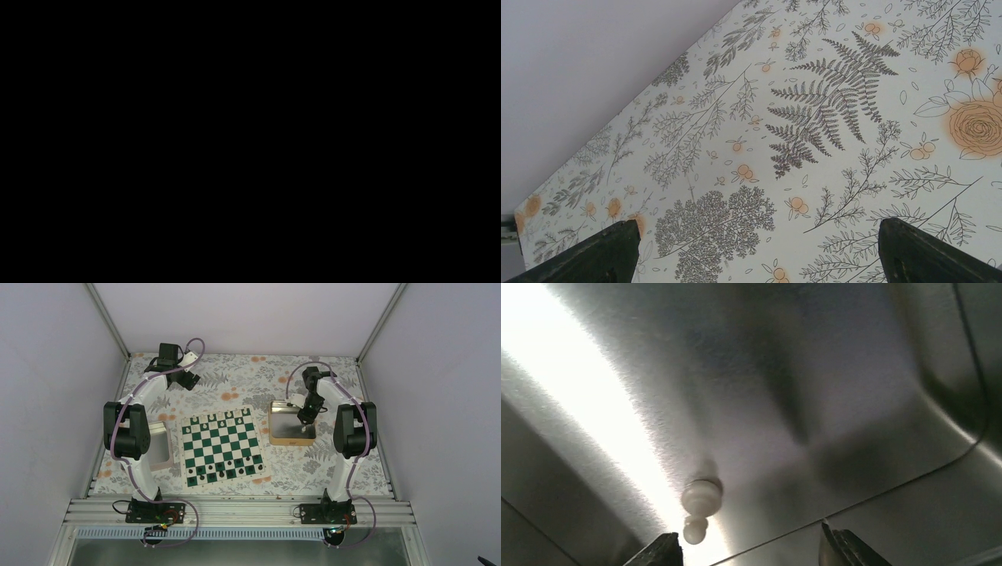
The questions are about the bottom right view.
Q: In this picture, how far from the camera is pixel [931, 386] (millimeters)? Digits only.
A: 116
Q: In this picture, how far from the camera is the tin near [885, 361] (millimeters)? Digits only.
A: 113
Q: In this picture, how far from the camera is pixel [921, 392] (millimeters)? Digits only.
A: 117
Q: In this picture, how far from the camera is pixel [830, 555] (millimeters)? Digits only.
A: 89
Q: In this picture, how far from the camera is pixel [683, 472] (millimeters)? Digits only.
A: 132
Q: In this picture, how far from the camera is pixel [855, 480] (millimeters)? Digits only.
A: 134
Q: Quick check: how far is pixel [683, 472] from the tin near [885, 361] (millimeters)? Digits only.
A: 85
